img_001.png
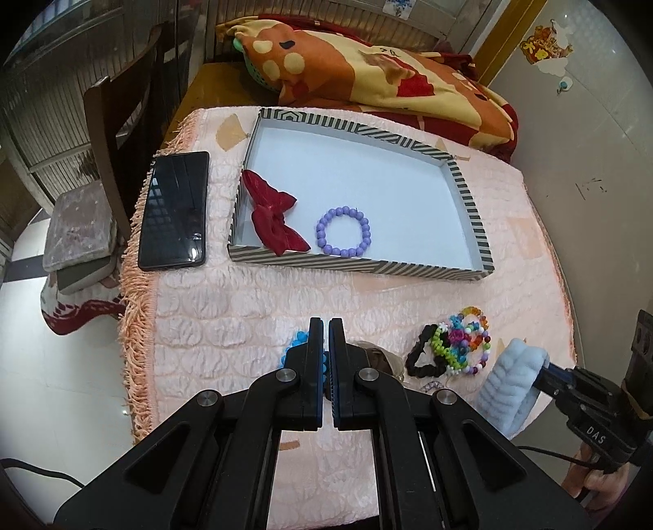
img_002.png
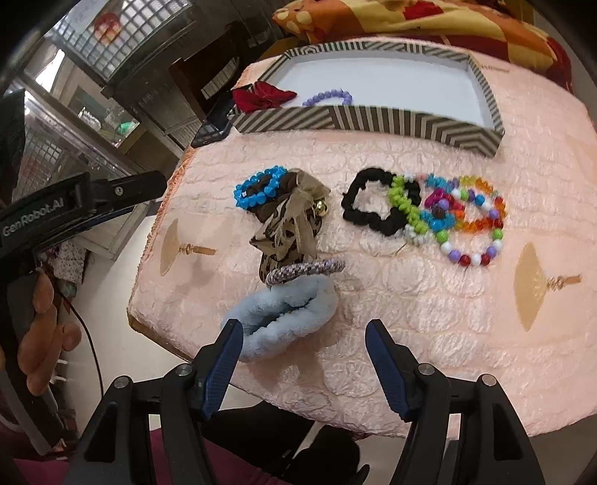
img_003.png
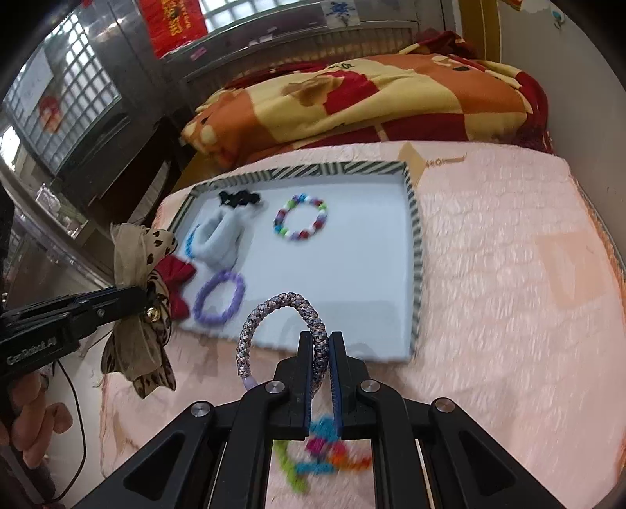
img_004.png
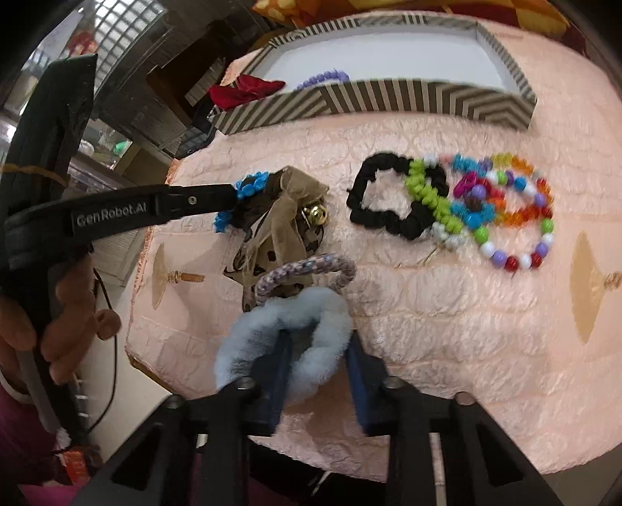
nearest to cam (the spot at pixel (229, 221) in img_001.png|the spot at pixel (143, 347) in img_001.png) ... spot at pixel (143, 347) in img_001.png
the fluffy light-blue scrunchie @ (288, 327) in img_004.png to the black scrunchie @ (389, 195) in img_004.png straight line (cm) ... 10.6
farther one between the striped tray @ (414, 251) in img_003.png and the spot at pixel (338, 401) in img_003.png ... striped tray @ (414, 251) in img_003.png
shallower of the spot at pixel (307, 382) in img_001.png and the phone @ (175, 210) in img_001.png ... spot at pixel (307, 382) in img_001.png
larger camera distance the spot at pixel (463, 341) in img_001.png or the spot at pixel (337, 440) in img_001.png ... spot at pixel (463, 341) in img_001.png
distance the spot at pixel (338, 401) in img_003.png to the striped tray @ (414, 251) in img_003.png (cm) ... 17.0
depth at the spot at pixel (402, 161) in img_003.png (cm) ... 25.1
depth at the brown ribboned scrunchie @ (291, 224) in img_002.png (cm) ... 15.1
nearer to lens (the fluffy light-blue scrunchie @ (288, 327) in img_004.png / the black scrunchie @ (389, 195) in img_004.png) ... fluffy light-blue scrunchie
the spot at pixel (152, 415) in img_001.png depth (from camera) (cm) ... 15.8
